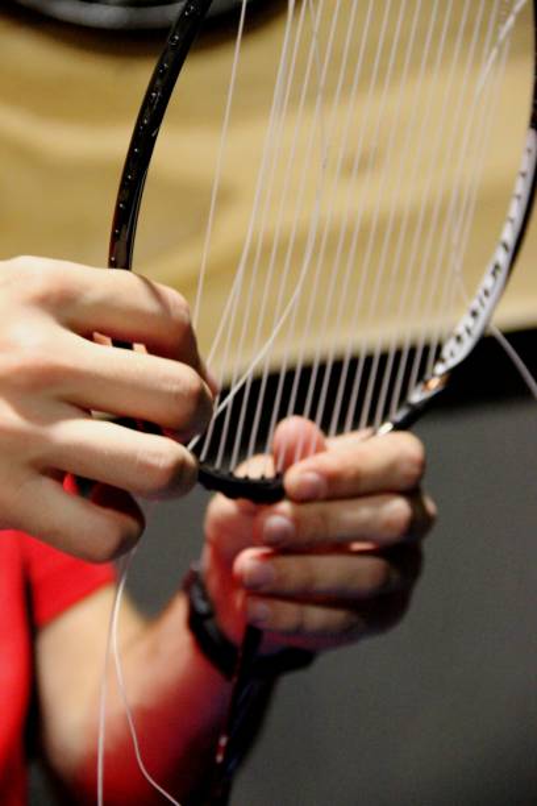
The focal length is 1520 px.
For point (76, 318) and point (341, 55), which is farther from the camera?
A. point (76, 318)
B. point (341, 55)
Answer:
B. point (341, 55)
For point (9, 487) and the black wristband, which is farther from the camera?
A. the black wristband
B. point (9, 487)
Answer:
A. the black wristband
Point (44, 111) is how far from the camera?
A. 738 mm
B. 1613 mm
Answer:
A. 738 mm
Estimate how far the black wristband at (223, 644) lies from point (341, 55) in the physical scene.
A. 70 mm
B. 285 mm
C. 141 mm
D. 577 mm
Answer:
B. 285 mm
